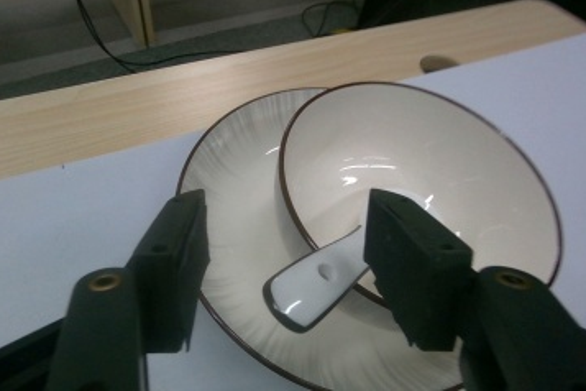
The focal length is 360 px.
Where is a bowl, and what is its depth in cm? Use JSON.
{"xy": [379, 135], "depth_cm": 18.3}
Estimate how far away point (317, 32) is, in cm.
156.6
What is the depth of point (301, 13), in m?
1.628
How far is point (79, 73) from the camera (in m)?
1.271
